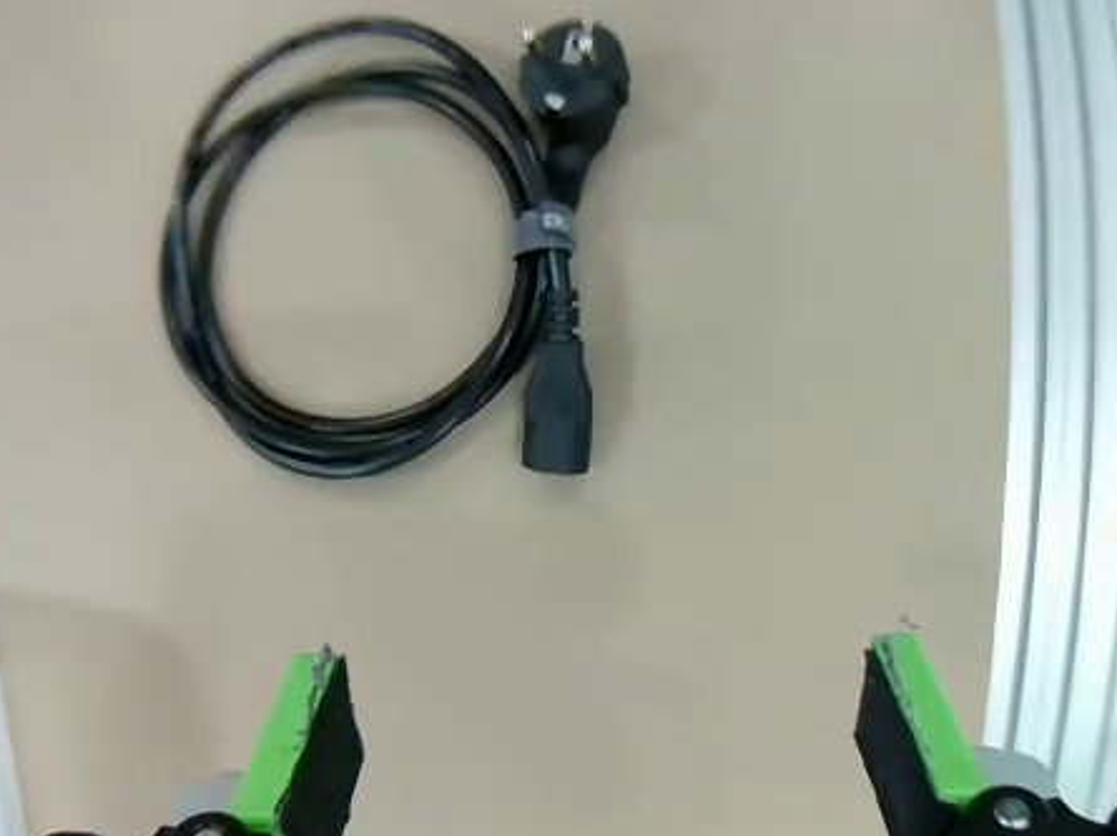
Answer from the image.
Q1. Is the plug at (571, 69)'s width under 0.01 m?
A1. No

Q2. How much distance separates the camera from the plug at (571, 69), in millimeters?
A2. 279

